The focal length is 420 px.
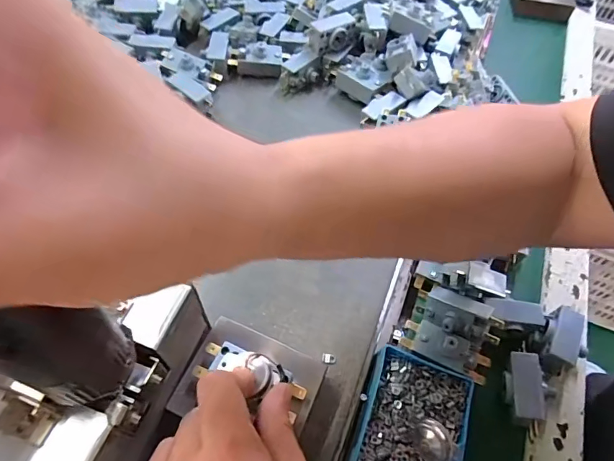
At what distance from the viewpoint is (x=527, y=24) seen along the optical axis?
2.032ft

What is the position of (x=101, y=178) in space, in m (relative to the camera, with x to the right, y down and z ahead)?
(-0.039, -0.010, 0.079)

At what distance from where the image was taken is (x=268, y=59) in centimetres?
44.4

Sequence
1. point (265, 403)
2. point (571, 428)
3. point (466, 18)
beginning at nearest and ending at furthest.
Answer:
1. point (265, 403)
2. point (571, 428)
3. point (466, 18)

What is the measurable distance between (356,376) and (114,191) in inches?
9.85

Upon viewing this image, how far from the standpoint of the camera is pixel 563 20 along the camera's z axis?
61.7 centimetres

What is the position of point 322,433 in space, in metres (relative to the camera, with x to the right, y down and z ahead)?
(0.010, 0.132, 0.274)

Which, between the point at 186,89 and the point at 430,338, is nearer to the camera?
the point at 430,338

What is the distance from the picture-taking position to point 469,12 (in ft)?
1.670

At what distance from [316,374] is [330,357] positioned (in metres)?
0.031

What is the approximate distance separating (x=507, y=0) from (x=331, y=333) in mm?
624

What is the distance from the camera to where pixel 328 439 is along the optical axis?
27.3 cm

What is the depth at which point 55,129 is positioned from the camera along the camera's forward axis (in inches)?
2.98

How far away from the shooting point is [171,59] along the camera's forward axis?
43.2 centimetres

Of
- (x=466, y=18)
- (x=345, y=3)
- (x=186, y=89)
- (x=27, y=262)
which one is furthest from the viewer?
(x=466, y=18)

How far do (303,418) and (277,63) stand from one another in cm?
35.1

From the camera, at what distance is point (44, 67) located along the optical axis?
7.7 cm

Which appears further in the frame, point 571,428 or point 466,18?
point 466,18

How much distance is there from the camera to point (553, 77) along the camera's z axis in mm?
663

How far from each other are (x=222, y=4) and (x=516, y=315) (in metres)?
0.450

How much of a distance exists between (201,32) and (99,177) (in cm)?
45.0

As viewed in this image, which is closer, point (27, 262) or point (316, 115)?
point (27, 262)

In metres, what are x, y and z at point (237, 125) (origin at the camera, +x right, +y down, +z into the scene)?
(-0.069, -0.105, 0.422)
